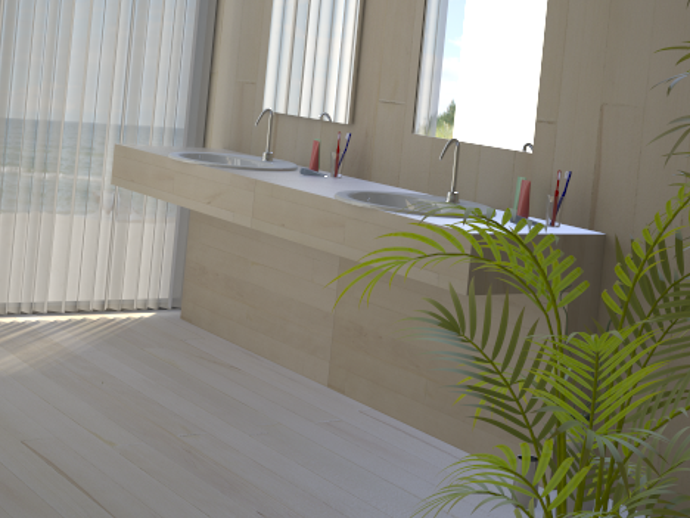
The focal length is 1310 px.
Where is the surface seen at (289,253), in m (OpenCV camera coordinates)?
(-0.22, -0.03, 5.22)

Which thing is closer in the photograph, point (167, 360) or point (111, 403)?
point (111, 403)

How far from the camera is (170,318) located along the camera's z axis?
19.6 ft

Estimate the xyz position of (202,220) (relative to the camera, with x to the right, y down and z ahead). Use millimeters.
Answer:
(-629, -172, 5812)

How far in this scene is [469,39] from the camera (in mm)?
4509

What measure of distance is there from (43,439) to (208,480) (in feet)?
1.90

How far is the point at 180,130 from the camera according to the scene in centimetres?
590

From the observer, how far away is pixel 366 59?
16.4 ft

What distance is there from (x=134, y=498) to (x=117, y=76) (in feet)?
8.36

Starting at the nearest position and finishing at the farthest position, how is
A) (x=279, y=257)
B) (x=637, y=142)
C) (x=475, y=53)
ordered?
(x=637, y=142)
(x=475, y=53)
(x=279, y=257)

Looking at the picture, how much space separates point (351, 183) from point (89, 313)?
1658 millimetres

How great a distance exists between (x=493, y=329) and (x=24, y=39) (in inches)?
96.3

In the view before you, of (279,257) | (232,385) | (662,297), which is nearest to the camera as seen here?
(662,297)

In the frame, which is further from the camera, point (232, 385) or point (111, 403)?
point (232, 385)

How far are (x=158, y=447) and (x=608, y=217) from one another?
154 cm

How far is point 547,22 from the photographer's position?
418cm

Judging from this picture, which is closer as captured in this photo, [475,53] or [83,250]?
[475,53]

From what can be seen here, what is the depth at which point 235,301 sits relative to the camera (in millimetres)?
5572

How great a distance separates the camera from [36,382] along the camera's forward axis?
468cm

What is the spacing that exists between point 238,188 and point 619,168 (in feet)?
4.85

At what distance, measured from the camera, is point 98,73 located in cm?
559

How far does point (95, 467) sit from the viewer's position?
3856 mm

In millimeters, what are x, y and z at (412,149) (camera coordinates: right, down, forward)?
(246, -400, 4778)
